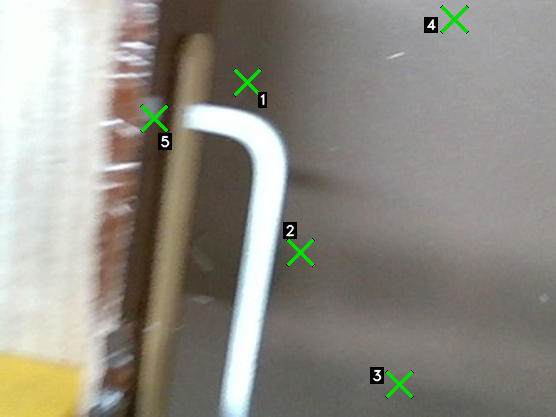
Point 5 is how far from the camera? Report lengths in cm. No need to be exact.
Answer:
16
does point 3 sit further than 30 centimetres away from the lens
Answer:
Yes
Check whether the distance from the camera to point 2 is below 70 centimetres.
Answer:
Yes
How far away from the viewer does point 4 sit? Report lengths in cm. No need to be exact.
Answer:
32
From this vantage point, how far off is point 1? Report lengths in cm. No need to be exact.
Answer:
34
